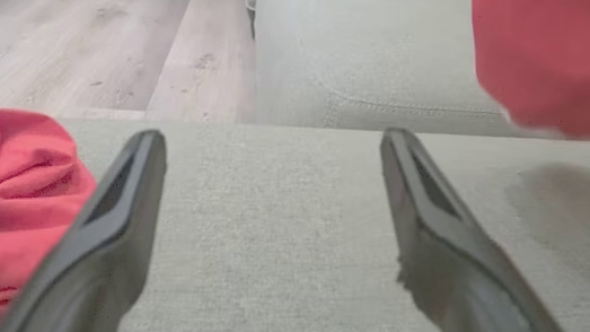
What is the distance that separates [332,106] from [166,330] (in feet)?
1.40

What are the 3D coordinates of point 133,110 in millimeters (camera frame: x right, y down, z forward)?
(-372, -129, 1257)

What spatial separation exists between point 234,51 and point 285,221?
143.1cm

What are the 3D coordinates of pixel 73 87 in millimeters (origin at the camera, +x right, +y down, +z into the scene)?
(-541, -191, 1316)

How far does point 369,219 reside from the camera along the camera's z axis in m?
0.33

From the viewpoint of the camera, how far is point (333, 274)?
28.2 cm

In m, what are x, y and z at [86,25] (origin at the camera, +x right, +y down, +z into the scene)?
(-0.683, -0.458, 1.742)

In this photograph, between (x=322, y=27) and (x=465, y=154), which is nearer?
(x=465, y=154)

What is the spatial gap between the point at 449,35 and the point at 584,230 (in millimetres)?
481

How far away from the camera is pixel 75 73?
1391 mm

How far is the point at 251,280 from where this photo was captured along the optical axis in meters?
0.27

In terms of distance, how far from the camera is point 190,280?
0.27 m

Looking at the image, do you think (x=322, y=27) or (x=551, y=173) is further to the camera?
(x=322, y=27)

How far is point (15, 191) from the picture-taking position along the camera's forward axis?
240 millimetres

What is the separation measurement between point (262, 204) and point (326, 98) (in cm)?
32.9

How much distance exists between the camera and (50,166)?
10.18 inches

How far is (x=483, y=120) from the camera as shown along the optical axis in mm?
635

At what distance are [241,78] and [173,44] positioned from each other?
33.1cm

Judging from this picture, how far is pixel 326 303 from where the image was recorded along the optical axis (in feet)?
0.87

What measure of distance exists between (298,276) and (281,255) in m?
0.02
